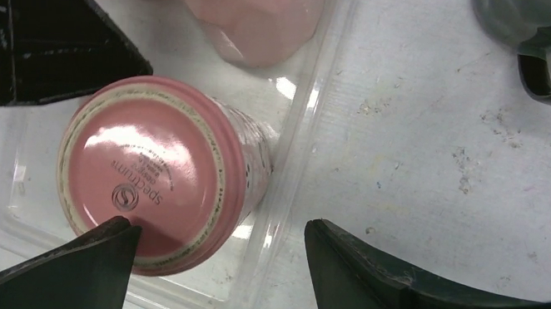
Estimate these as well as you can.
So is the mug at (x=526, y=10) left of the fingers, or right of them?
=> right
In the direction the gripper is pointing, how far off is the mug at (x=526, y=10) in mm? Leave out the unit.
=> 92
